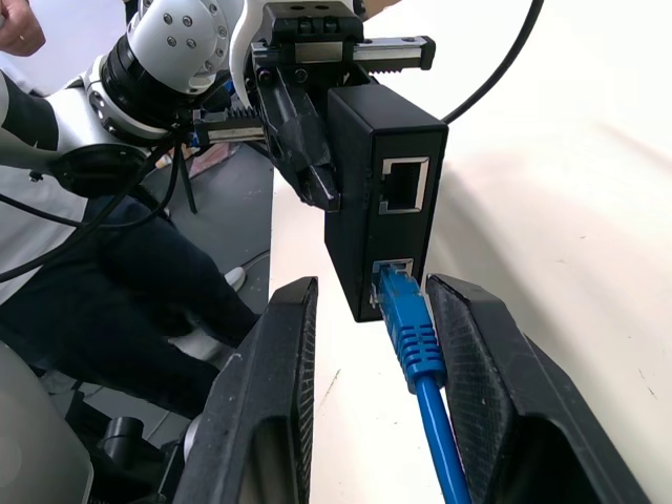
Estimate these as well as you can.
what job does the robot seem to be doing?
plugging in or unplugging a network cable

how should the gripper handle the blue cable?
hold it by the plug and keep it straight in line with the port, without yanking on the cord.

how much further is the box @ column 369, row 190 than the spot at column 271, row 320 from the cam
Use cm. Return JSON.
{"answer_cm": 3.4}

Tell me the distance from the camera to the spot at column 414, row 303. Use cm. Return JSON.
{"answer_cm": 10.1}

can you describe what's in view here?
a robot gripper holds a black box with ports on a pale tabletop, while dark gripper fingers in the foreground sit around a blue cable. the cable's plug is at the lower port and the upper port is empty. on the left, a person in dark pants and other robot parts can be seen.

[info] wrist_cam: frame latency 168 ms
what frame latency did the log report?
168 ms

